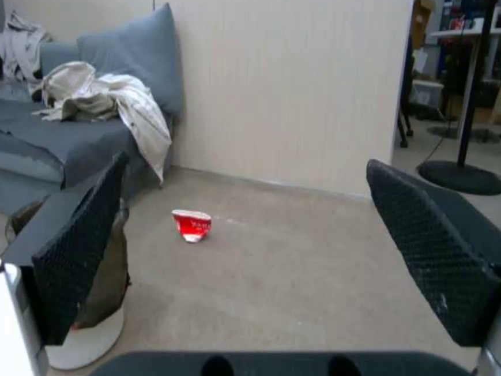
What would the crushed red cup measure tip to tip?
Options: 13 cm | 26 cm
13 cm
